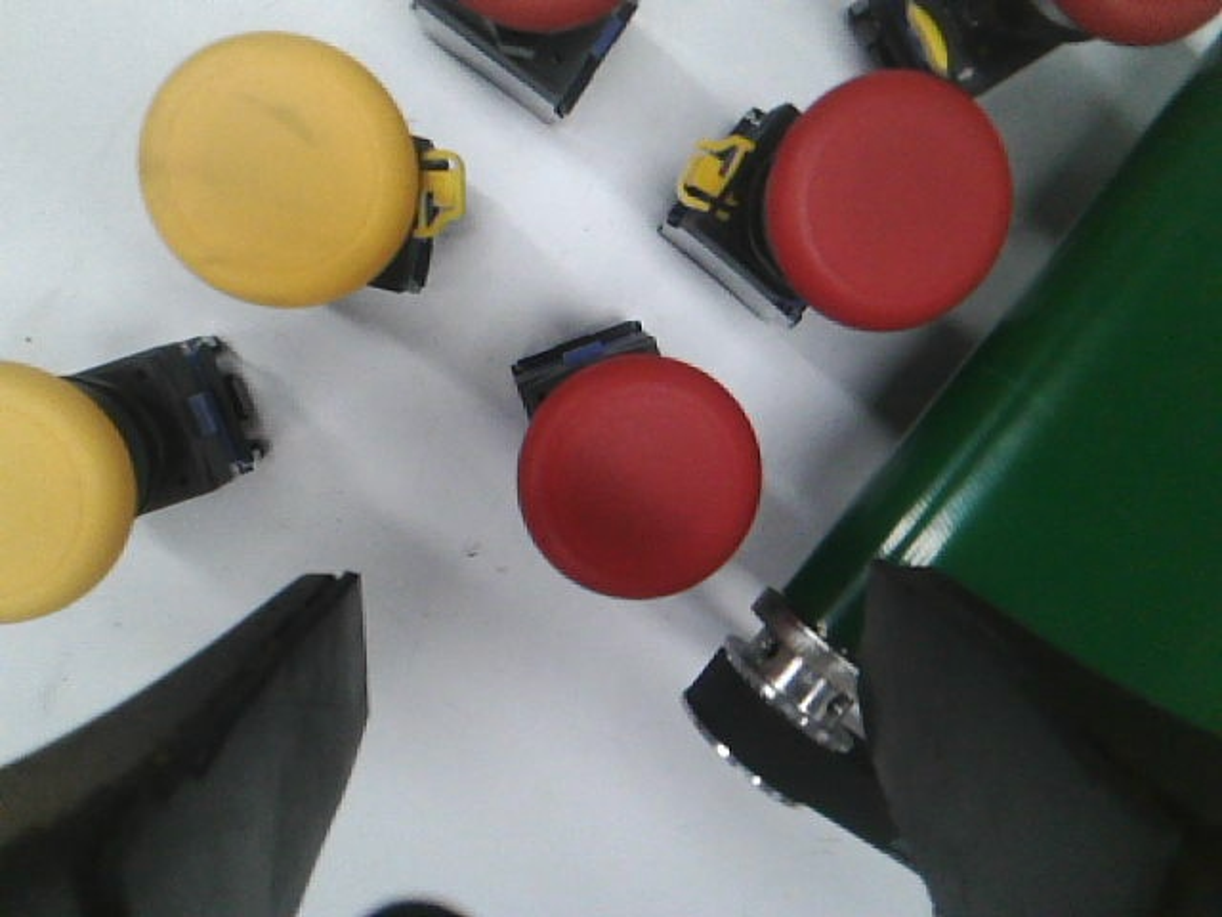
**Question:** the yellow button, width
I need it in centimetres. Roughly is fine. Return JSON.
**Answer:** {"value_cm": 4}

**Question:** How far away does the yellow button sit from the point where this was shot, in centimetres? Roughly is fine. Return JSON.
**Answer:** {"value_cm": 13}

